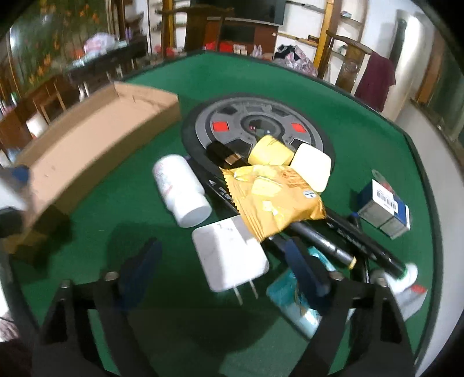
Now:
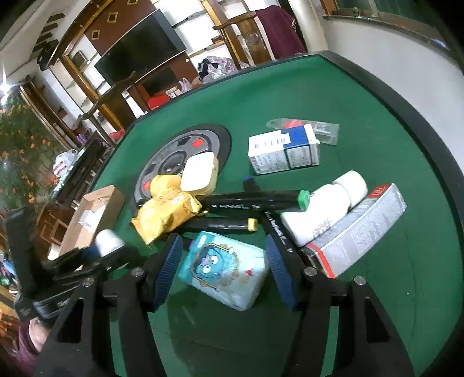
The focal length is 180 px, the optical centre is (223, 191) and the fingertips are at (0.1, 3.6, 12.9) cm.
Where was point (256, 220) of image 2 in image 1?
[356, 261]
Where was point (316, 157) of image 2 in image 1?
[396, 235]
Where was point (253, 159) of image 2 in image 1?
[370, 203]
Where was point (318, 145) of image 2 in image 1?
[405, 229]
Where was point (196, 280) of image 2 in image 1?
[296, 307]
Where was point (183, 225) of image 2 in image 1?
[292, 223]
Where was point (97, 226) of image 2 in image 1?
[131, 131]
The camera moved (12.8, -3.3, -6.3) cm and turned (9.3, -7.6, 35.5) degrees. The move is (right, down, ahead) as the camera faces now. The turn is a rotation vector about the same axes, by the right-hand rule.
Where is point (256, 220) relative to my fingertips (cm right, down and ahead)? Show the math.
Same point in image 1: (356, 261)
Lens distortion: too large to triangulate
Depth by eye ≈ 16.5 cm
Right of the camera = (x - centre x) × depth / focal length = (256 - 223) × 16.5 / 180 = 3.0 cm
Down from the camera = (y - centre y) × depth / focal length = (220 - 191) × 16.5 / 180 = 2.7 cm
Offset = (right, down, depth) - fingertips = (3.0, 2.7, 16.5) - (0.1, 3.6, 12.9) = (2.9, -0.9, 3.6) cm
Between the fingers? no
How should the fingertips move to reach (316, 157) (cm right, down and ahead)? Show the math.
Same point in image 1: (396, 235)
Lens distortion: too large to triangulate
Depth by eye ≈ 17.0 cm
Right of the camera ≈ 10.0 cm
Down from the camera ≈ -3.6 cm
Offset = (right, down, depth) - fingertips = (10.0, -3.6, 17.0) - (0.1, 3.6, 12.9) = (9.9, -7.2, 4.1) cm
Between the fingers? no
